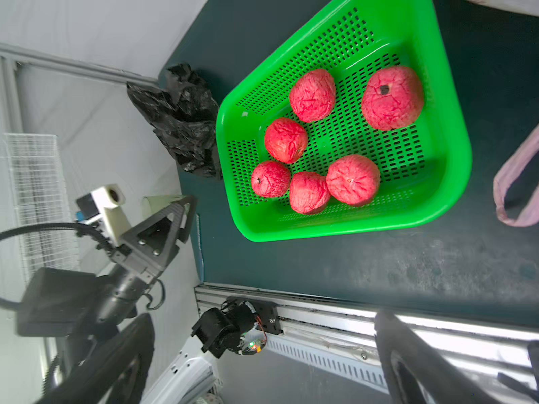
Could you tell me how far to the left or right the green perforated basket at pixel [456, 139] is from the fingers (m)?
0.187 to the right
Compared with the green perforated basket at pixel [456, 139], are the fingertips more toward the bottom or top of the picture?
bottom
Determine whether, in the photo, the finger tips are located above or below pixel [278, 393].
above
